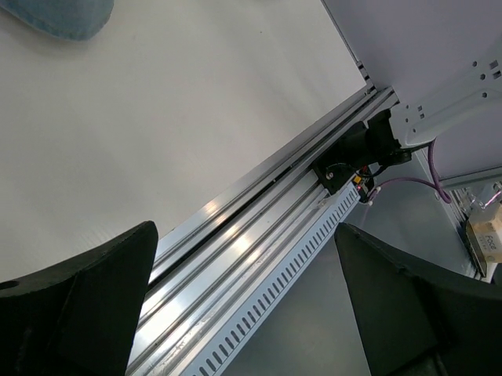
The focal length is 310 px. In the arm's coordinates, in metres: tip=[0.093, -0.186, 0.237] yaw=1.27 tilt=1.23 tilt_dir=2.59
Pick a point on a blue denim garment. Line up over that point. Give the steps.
Blue denim garment: pixel (74, 19)
Going straight down, the gripper lands at: (128, 256)
Offset right in the picture ≈ -0.094 m
Offset up in the picture ≈ 0.217 m
Picture right, in the arm's axes = (cos(yaw), sin(yaw)) = (cos(1.27), sin(1.27)) = (0.296, 0.955)
Picture up, in the arm's axes = (-sin(yaw), cos(yaw)) = (-0.955, 0.296)
Move = offset right × picture right + offset up × picture up = -0.094 × (0.296, 0.955) + 0.217 × (-0.955, 0.296) = (-0.235, -0.026) m
Target = tip + move = (0.093, -0.186) + (-0.235, -0.026) = (-0.142, -0.212) m
Length of the move = √((-0.235)² + (-0.026)²) = 0.236 m
Already lined up (within 0.02 m)? 0.236 ≥ 0.02, so no
